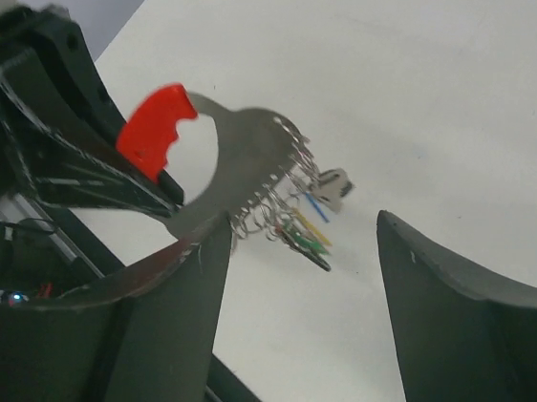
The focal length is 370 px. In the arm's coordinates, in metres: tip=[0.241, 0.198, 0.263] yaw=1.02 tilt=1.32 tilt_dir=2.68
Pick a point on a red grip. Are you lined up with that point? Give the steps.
Red grip: pixel (147, 135)
Going straight down, the gripper lands at: (389, 294)
Offset right in the picture ≈ -0.091 m
Offset up in the picture ≈ 0.058 m
Picture right, in the arm's axes = (cos(yaw), sin(yaw)) = (cos(1.02), sin(1.02)) = (0.523, 0.852)
Picture up, in the arm's axes = (-sin(yaw), cos(yaw)) = (-0.852, 0.523)
Move = offset right × picture right + offset up × picture up = -0.091 × (0.523, 0.852) + 0.058 × (-0.852, 0.523) = (-0.097, -0.047) m
Goal = tip + move = (0.241, 0.198) + (-0.097, -0.047) = (0.144, 0.151) m
Length of the move = √((-0.097)² + (-0.047)²) = 0.108 m
Lined up (within 0.02 m)? 0.108 ≥ 0.02, so no
